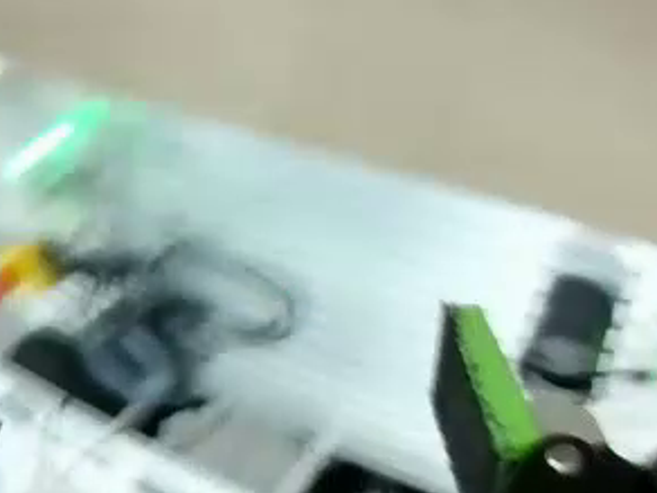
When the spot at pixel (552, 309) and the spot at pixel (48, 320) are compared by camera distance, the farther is the spot at pixel (48, 320).
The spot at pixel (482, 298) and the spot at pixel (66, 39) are 449 mm apart.
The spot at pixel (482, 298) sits 780 mm from the camera.
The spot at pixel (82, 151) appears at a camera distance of 903 mm.
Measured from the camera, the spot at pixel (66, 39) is 646 mm away.
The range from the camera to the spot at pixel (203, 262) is 923 mm.
